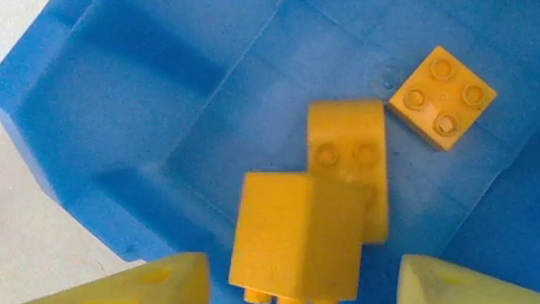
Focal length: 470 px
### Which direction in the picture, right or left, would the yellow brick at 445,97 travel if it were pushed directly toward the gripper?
left

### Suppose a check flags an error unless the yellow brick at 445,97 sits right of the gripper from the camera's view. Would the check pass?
yes

